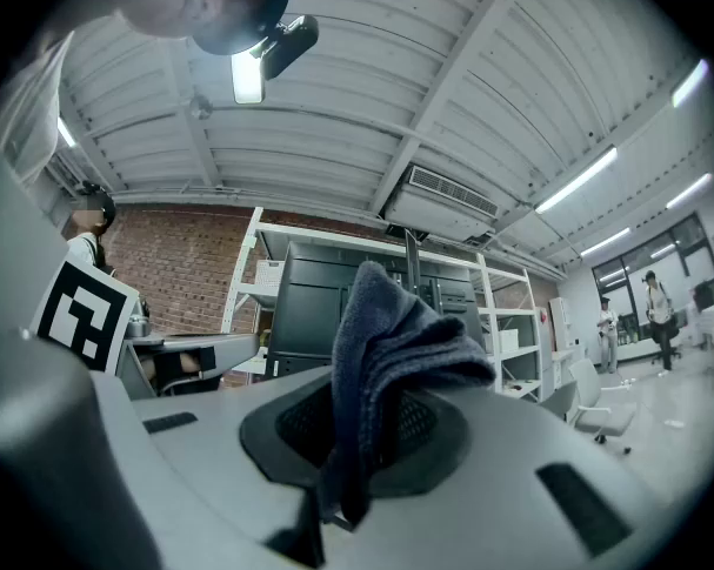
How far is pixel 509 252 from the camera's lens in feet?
7.546

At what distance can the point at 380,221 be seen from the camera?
1986 mm

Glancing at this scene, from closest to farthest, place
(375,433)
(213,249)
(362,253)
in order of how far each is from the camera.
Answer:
(375,433) < (362,253) < (213,249)

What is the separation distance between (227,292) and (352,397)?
182.3 cm

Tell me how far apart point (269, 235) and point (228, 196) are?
112.8cm

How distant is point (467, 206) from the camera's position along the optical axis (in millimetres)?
1683

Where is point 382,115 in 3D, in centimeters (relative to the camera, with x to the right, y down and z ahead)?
(21.6, -141.9, 113.8)

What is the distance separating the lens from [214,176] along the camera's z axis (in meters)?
1.603

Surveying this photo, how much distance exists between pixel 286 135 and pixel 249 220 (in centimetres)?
96.6

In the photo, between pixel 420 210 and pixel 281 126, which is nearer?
pixel 281 126

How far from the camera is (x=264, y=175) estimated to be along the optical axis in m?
1.759

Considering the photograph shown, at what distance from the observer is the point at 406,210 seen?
1.845m

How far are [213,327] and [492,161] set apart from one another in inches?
124.41

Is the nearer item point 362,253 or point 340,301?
point 340,301

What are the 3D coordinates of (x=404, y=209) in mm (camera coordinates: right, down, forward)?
(517, -826, 1828)

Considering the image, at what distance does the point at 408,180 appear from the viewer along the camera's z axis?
1.490m

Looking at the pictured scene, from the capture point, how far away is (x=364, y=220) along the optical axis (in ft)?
6.583
